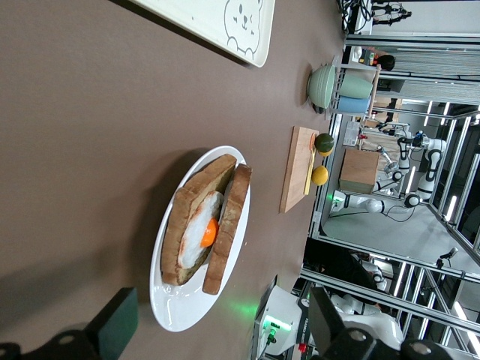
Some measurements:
### After the gripper moves 7.3 centimetres in its pointing direction, are the fingertips short of the point level with the white plate at (178, 307)? Yes or no?
Yes

### Does the white plate at (178, 307) need to move down or up in the image so that it reaches the egg at (199, 236)?
Up

### Determine whether a 6 centimetres forward translation of the gripper moves the fingertips beyond the point level with the egg at (199, 236). Yes or no?
No

### Would moving the gripper to the right take it toward the egg at (199, 236)? Yes or no?
No

### Keeping the gripper still, would the white plate at (178, 307) need to go left to be in line with it? Yes or no?
No

